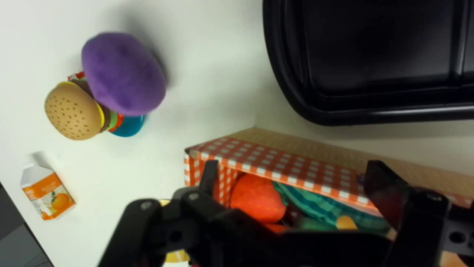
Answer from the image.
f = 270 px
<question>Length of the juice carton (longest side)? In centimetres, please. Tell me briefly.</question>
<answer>The true length of the juice carton, not its pixel size, is 10.3 cm.</answer>
